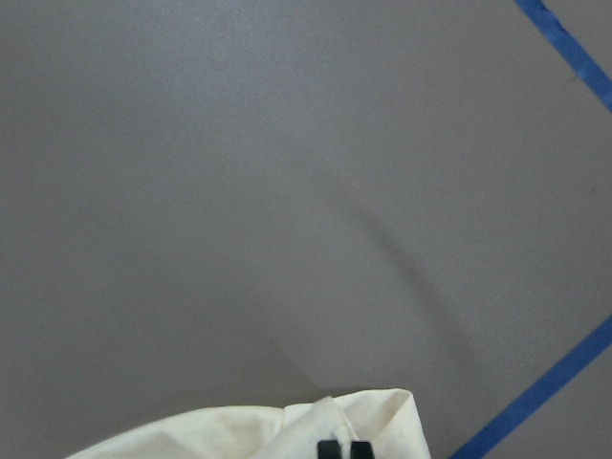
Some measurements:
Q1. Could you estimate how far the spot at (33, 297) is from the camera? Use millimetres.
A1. 200

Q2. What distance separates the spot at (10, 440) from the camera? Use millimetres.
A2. 198

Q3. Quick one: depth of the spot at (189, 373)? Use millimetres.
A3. 197

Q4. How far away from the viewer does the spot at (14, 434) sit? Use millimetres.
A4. 198

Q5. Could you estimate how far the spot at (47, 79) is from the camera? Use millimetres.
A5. 203

